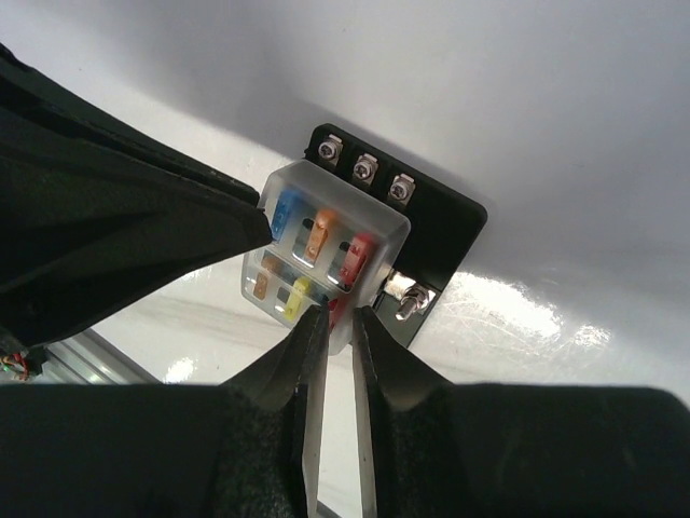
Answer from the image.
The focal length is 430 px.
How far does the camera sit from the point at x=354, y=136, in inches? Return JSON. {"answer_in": 5.9}
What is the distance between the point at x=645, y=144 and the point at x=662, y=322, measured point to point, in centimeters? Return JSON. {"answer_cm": 5.5}
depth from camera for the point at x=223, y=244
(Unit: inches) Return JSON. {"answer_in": 5.4}
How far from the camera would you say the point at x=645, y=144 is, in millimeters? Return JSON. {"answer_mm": 112}
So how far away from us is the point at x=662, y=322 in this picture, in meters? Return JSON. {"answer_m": 0.128}
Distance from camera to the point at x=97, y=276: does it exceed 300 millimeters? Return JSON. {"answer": false}
